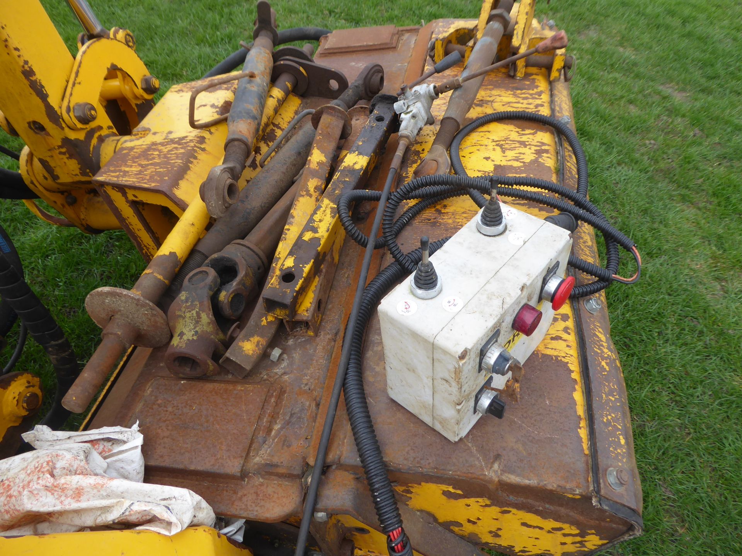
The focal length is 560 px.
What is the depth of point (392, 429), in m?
0.74
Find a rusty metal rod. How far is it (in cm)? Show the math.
Pixel: (148, 299)
Opposite edges: (70, 410), (203, 202)
Span in pixels = √((203 - 70)² + (410 - 202)²) = 247 px
Physical span ≈ 35.6 cm
Depth = focal length × physical span / span in pixels = 560 × 35.6 / 247 = 80.7 cm
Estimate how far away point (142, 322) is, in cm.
81.0
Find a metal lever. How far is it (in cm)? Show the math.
Pixel: (435, 70)
Opposite edges: (397, 94), (460, 54)
Span in pixels = √((460 - 397)² + (94 - 54)²) = 75 px
Physical span ≈ 14.0 cm
Depth = focal length × physical span / span in pixels = 560 × 14.0 / 75 = 104.5 cm
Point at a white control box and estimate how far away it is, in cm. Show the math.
Pixel: (470, 319)
Opposite edges: (405, 407), (538, 219)
Span in pixels = √((538 - 405)² + (407 - 219)²) = 230 px
Physical span ≈ 26.8 cm
Depth = focal length × physical span / span in pixels = 560 × 26.8 / 230 = 65.3 cm
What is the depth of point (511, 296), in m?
0.64
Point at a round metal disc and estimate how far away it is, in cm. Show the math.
Pixel: (129, 314)
Opposite edges: (88, 294), (170, 335)
Span in pixels = √((170 - 88)² + (335 - 294)²) = 92 px
Physical span ≈ 13.0 cm
Depth = focal length × physical span / span in pixels = 560 × 13.0 / 92 = 79.1 cm
